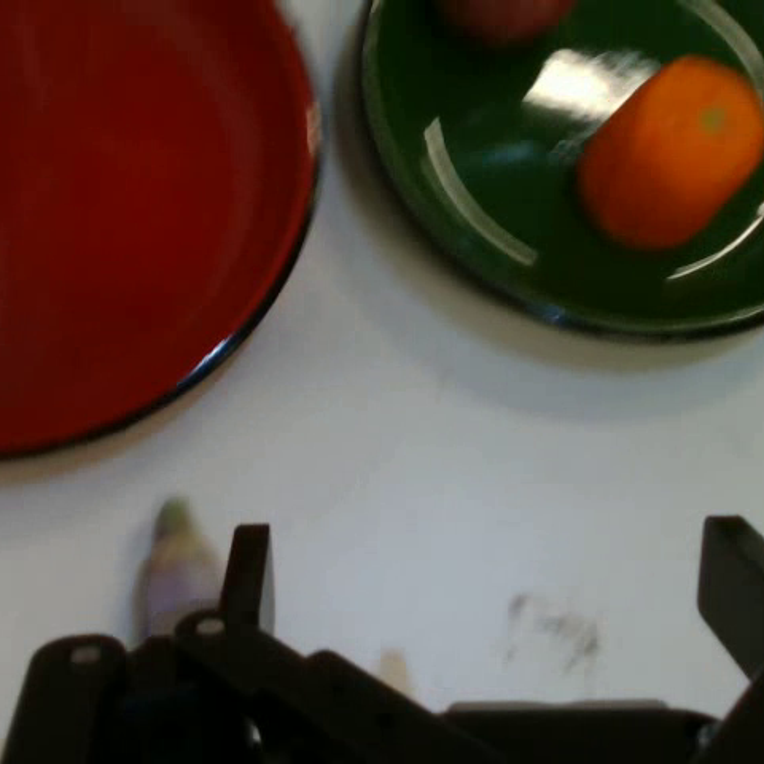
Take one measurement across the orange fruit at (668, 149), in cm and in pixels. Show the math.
True span ≈ 5.6 cm
Edge pixels: (621, 106), (726, 202)
Span in pixels = √((726 - 621)² + (202 - 106)²) = 142 px
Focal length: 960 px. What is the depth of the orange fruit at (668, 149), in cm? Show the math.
Distance from the camera = focal length × true span / span in pixels = 960 × 5.6 / 142 = 37.9 cm
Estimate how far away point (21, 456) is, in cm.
33.6
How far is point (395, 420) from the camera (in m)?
0.377
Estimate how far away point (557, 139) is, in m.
0.418
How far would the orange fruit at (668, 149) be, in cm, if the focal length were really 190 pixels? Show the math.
Distance from the camera = focal length × true span / span in pixels = 190 × 5.6 / 142 = 7.5 cm
